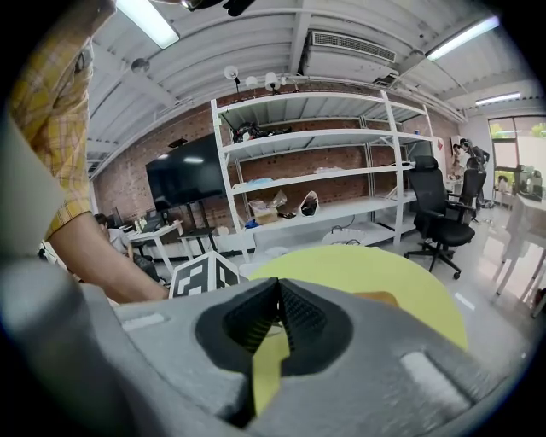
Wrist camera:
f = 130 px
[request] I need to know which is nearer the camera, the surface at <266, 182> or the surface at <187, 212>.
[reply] The surface at <266, 182>.
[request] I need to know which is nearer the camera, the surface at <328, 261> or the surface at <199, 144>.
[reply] The surface at <328, 261>.
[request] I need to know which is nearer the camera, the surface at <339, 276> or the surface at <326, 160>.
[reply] The surface at <339, 276>.
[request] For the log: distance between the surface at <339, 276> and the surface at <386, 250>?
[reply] 164 cm.
